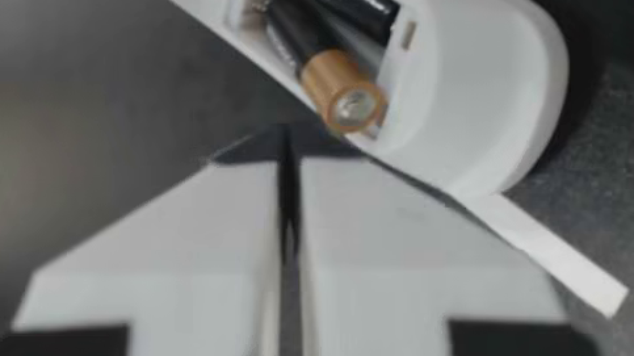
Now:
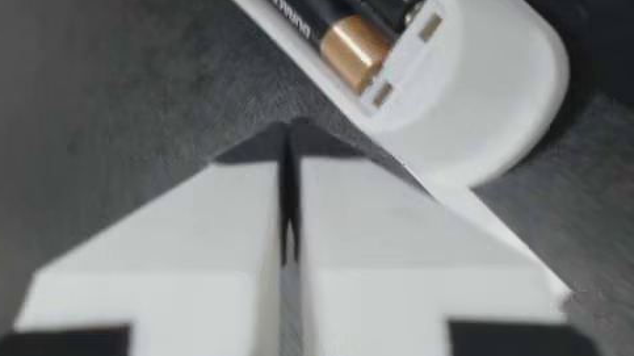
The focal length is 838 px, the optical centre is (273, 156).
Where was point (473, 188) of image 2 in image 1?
[503, 192]
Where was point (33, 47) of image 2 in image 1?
[109, 134]
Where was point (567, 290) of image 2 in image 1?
[625, 293]
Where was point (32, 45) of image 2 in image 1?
[108, 132]
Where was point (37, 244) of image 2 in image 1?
hidden
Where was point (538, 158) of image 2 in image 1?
[565, 150]
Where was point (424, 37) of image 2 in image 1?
[405, 46]
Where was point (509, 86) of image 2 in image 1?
[503, 79]
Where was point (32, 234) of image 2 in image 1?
hidden
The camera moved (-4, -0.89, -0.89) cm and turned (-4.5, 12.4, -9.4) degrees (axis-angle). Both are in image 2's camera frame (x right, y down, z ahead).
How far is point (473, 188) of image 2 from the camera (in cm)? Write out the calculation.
Same point in image 1: (503, 192)
Lens distortion: small
Corrected for the turn = (503, 192) rotated by (4.5, -12.4, 9.4) degrees = (313, 147)
Shift in x = 313 - 473 = -160 px
Pixels from centre = 313 - 273 = 40 px
Depth = (focal length × move right - pixels from centre × move ahead) / shift = (838 × (-4) - 40 × (-0.89)) / (-160) = (-3352 - (-35.6)) / (-160) = -3316.4 / (-160) = 20.7 cm
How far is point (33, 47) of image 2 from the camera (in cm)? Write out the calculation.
Same point in image 1: (109, 134)
Lens distortion: small
Corrected for the turn = (109, 134) rotated by (4.5, -12.4, 9.4) degrees = (-80, 20)
Shift in x = -80 - 33 = -113 px
Pixels from centre = -80 - 273 = -353 px
Depth = (focal length × move right - pixels from centre × move ahead) / shift = (838 × (-4) - (-353) × (-0.89)) / (-113) = (-3352 - 314.17) / (-113) = -3666.17 / (-113) = 32.4 cm
